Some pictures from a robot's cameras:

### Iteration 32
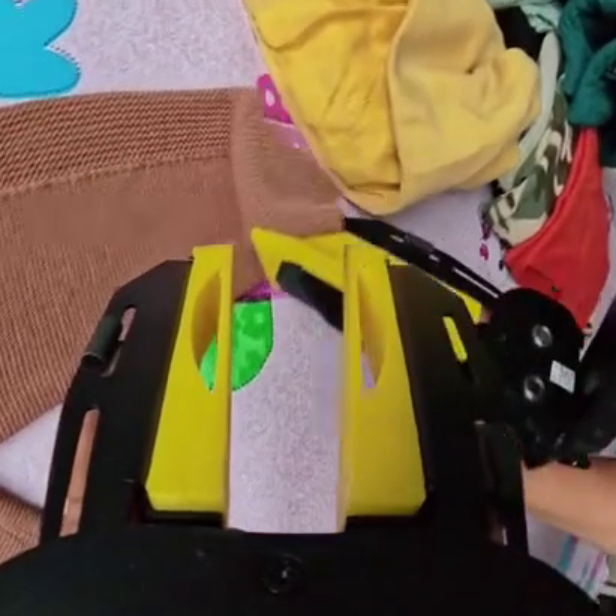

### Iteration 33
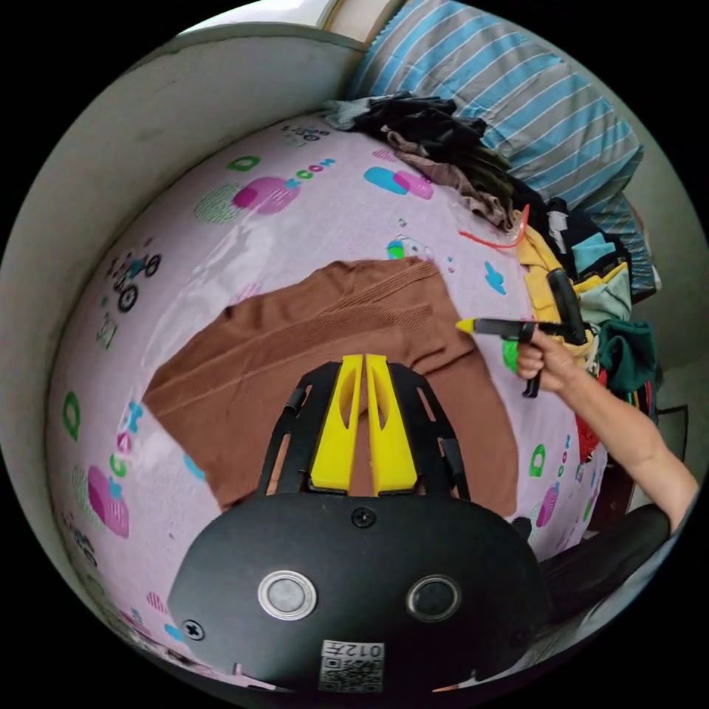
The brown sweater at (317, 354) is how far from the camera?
It's about 28.9 centimetres away.
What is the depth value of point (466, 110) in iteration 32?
29.3 centimetres or so.
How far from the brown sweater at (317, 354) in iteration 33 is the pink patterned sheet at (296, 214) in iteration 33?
They're about 29.0 centimetres apart.
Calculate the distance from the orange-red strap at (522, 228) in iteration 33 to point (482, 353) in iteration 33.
Looks like 53.6 centimetres.
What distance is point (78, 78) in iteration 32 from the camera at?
Somewhere near 20.7 centimetres.
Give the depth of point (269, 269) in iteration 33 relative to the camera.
The camera is 30.2 centimetres from point (269, 269) in iteration 33.
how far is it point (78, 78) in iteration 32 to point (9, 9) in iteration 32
I get 6.8 centimetres.
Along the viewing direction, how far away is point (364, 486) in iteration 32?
6.9 centimetres from the camera.
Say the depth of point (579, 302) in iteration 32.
59.6 centimetres or so.
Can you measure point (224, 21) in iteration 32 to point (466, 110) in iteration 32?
My estimate is 20.1 centimetres.
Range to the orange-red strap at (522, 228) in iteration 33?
Its depth is about 48.3 centimetres.
